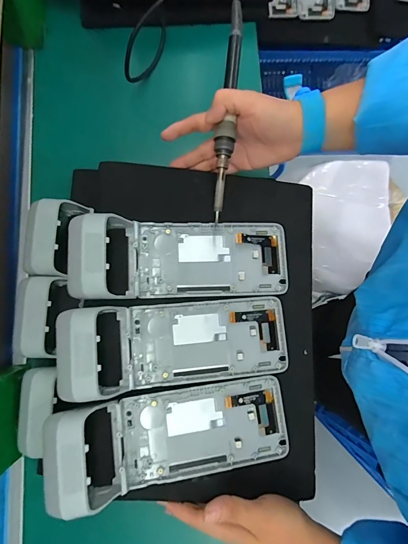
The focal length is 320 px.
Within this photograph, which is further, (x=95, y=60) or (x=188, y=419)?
(x=95, y=60)

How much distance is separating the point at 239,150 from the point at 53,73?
0.286 m

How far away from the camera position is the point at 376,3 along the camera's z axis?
719 millimetres

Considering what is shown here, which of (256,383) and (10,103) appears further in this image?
(10,103)

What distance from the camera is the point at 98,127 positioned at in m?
0.440

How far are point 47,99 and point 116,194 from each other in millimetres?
198

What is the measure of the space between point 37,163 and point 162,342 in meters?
0.274

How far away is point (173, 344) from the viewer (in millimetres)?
327

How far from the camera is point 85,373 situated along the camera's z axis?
0.268 metres

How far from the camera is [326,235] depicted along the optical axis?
2.271 ft

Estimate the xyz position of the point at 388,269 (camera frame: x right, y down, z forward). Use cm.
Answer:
(15.4, -0.2, 26.7)

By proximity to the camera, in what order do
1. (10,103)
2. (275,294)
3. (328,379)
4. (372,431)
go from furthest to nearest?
1. (328,379)
2. (10,103)
3. (275,294)
4. (372,431)

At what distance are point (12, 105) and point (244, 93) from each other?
32.6 centimetres

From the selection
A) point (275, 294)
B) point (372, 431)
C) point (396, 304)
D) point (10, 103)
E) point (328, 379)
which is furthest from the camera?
point (328, 379)

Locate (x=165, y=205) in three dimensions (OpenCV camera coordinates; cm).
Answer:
(-4.2, -7.2, 34.5)

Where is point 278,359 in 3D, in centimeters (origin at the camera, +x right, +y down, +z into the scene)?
(7.8, 9.2, 33.7)

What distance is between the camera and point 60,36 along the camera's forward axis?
1.410 ft

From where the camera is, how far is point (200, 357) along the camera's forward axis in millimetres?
329

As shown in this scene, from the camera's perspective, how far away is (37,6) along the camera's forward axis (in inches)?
16.19

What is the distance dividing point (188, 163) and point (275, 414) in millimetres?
286

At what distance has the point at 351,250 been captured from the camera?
0.688m

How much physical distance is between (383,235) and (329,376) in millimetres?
372
